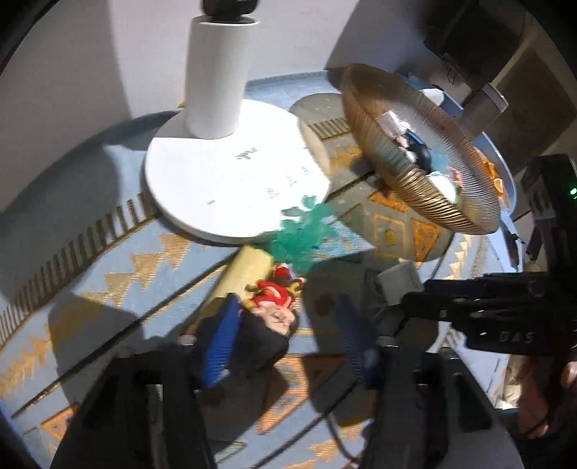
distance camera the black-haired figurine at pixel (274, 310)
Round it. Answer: 12 cm, roughly.
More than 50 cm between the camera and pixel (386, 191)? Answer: No
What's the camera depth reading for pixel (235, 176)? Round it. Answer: Looks like 15 cm.
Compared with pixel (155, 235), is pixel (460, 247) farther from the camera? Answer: Yes
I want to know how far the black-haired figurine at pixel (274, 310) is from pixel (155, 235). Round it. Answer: Roughly 10 cm in a straight line.
